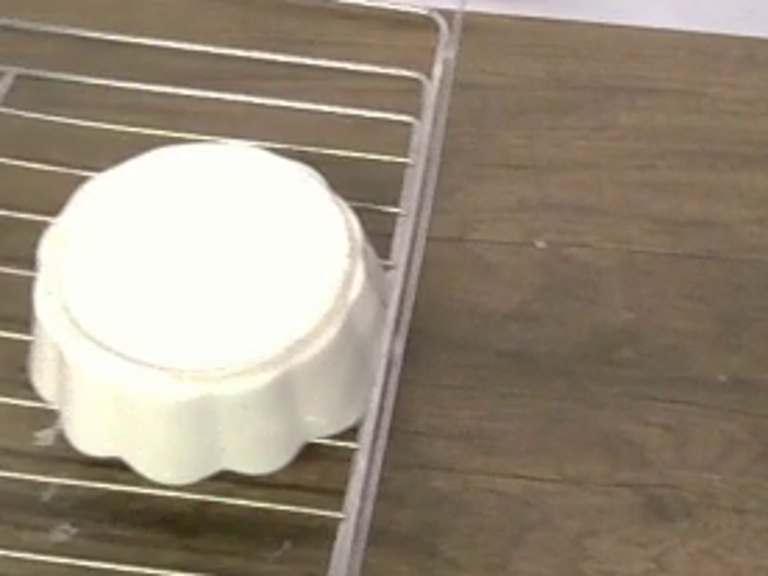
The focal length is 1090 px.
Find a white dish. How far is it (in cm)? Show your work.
Pixel: (210, 290)
Endpoints: (34, 313), (385, 313)
Span in the image = 385 - 34 = 351 px
Real span: about 12.4 cm
Distance = focal length * real span / span in the image = 1090 * 12.4 / 351 = 38.5 cm
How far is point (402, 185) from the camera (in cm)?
52.1
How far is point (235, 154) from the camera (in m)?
0.420
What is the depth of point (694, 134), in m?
0.557
